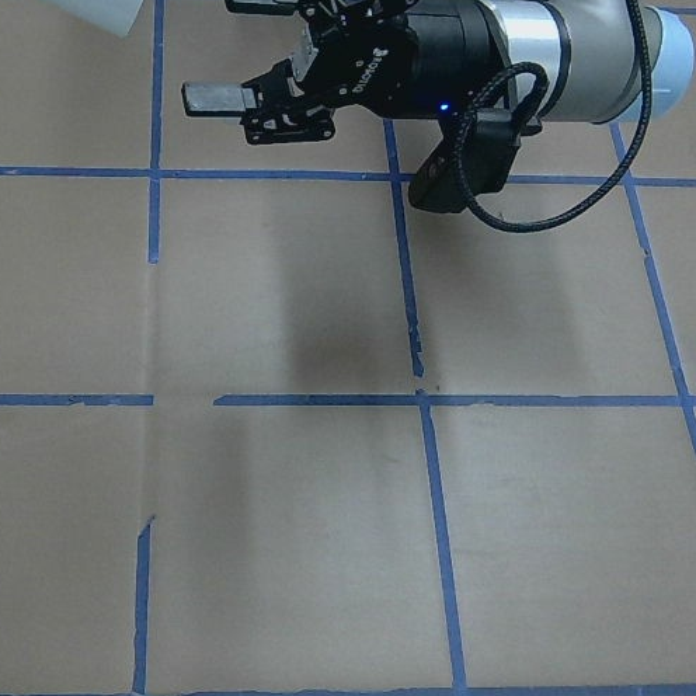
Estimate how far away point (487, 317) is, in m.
0.905
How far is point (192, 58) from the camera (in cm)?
104.2
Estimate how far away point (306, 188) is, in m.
0.968
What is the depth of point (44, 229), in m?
0.935
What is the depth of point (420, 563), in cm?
79.3
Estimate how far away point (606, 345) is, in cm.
90.0
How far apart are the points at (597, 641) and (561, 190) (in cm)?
43.0
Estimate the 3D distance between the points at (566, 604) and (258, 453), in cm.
27.2
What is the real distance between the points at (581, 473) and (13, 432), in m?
0.487
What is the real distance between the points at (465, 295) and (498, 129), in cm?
40.2
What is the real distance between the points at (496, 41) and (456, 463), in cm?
40.0
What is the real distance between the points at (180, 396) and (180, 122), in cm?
29.6
